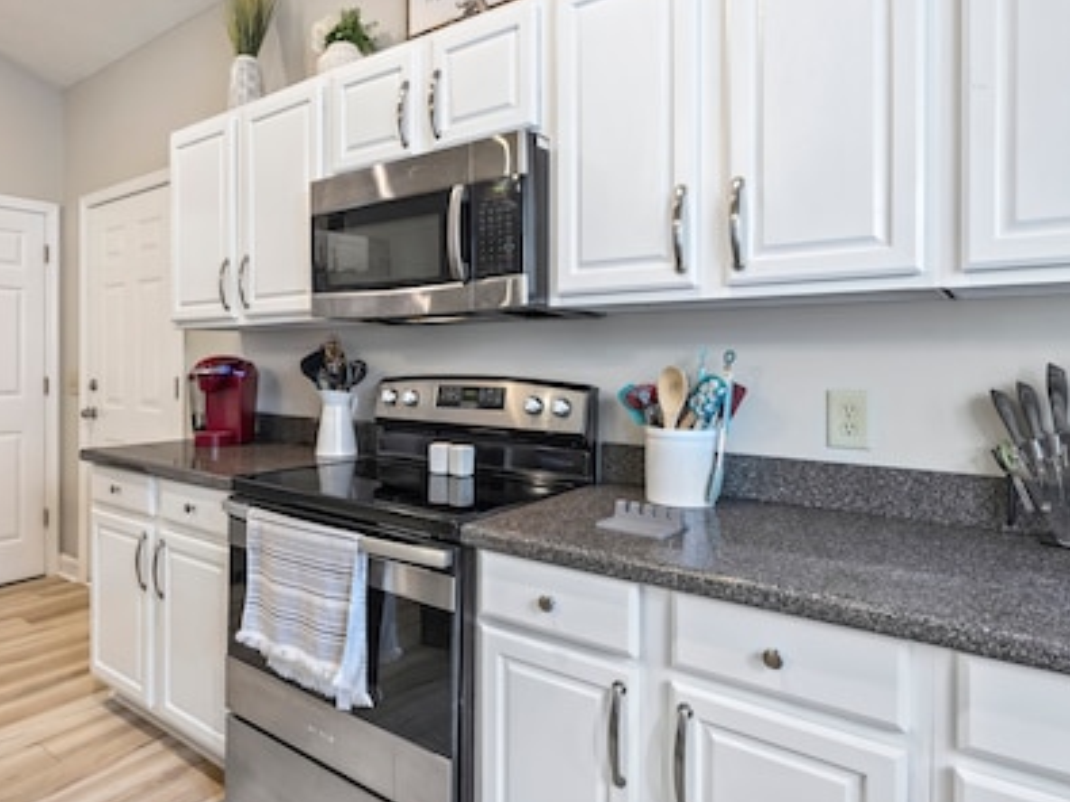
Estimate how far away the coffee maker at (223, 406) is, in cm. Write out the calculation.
Edges: (223, 355), (223, 445)
Real span ≈ 34.0 cm
Span in the image = 445 − 355 = 90 px
Focal length ≈ 740 px
Depth = focal length × real span / span in the image = 740 × 34.0 / 90 = 279.6 cm
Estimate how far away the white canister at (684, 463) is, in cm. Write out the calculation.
Edges: (684, 429), (684, 509)
Real span ≈ 17.5 cm
Span in the image = 509 − 429 = 80 px
Depth = focal length × real span / span in the image = 740 × 17.5 / 80 = 161.9 cm
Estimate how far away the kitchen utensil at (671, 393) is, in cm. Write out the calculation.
Edges: (669, 366), (675, 429)
Real span ≈ 14.6 cm
Span in the image = √((675 − 669)² + (429 − 366)²) = 63 px
Depth = focal length × real span / span in the image = 740 × 14.6 / 63 = 171.5 cm
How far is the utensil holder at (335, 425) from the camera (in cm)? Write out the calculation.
Edges: (336, 389), (335, 460)
Real span ≈ 23.2 cm
Span in the image = √((336 − 335)² + (460 − 389)²) = 71 px
Depth = focal length × real span / span in the image = 740 × 23.2 / 71 = 241.8 cm
